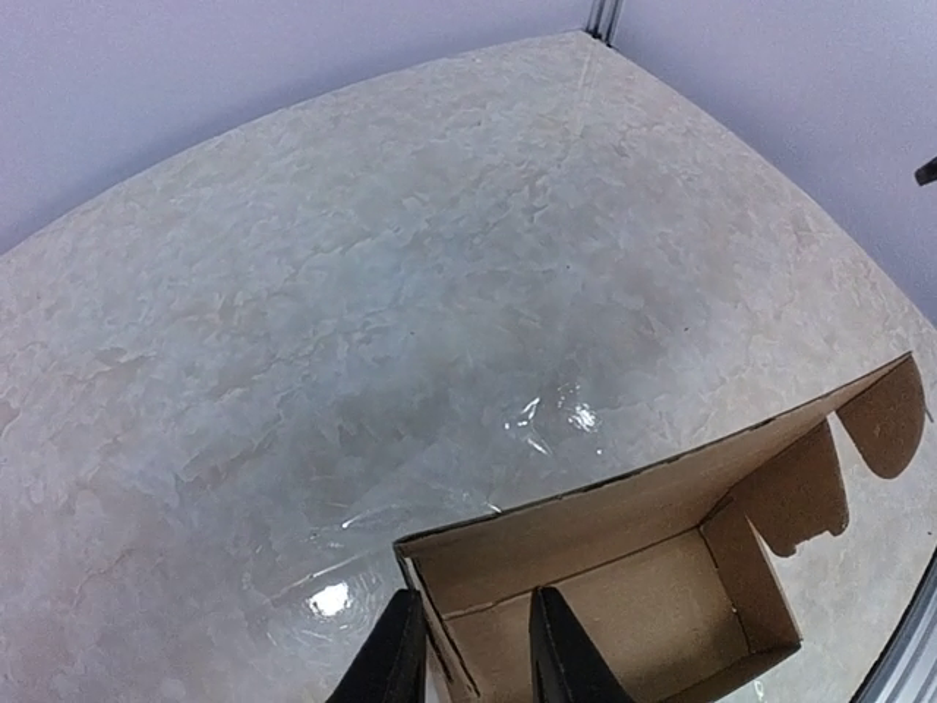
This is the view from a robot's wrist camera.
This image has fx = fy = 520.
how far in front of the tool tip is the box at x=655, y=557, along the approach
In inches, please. 5 inches
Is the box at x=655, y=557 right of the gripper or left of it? right
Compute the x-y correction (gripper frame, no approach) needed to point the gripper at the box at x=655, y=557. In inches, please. right 4 inches, then down 5 inches
